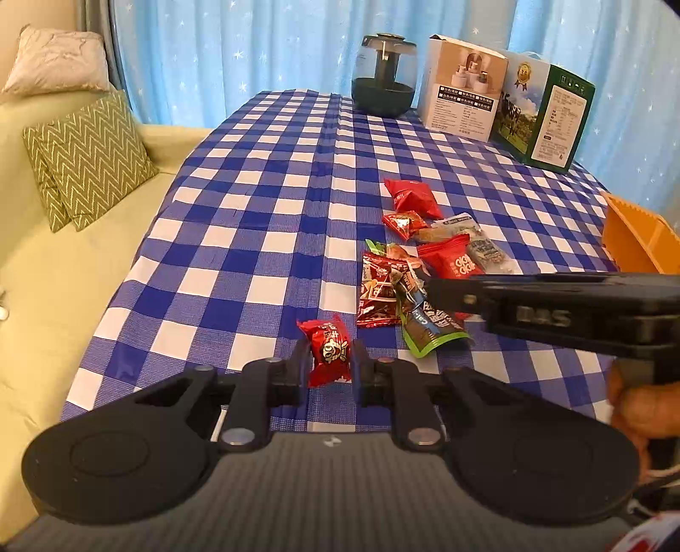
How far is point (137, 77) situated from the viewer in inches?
36.11

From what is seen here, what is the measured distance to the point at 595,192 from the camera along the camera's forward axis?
461 mm

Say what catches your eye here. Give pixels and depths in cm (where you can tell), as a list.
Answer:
- dark glass jar (385,87)
- orange tray (638,237)
- small red candy (330,351): 14.4 cm
- green box (544,116): 41.8 cm
- white box (463,102): 49.7 cm

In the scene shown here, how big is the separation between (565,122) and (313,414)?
2.013ft

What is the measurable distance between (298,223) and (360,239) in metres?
0.060

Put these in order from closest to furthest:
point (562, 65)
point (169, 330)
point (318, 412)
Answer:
point (318, 412) < point (169, 330) < point (562, 65)

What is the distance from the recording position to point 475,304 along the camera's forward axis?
0.139 m

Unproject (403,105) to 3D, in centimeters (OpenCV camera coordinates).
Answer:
(14.2, -32.0, 55.5)

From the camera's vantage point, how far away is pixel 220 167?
1.184ft

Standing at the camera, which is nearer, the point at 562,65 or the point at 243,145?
the point at 243,145

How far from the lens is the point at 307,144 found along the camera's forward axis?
424 millimetres

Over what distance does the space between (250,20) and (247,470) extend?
105.4 centimetres

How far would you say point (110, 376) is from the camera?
6.51 inches

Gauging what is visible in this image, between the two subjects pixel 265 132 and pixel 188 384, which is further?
pixel 265 132

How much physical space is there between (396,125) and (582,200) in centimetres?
36.8

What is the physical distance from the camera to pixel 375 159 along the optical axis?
40.5 centimetres

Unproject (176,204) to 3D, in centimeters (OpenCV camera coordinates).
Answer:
(-16.1, -6.5, 29.6)

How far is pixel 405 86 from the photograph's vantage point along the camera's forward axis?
54.3 centimetres
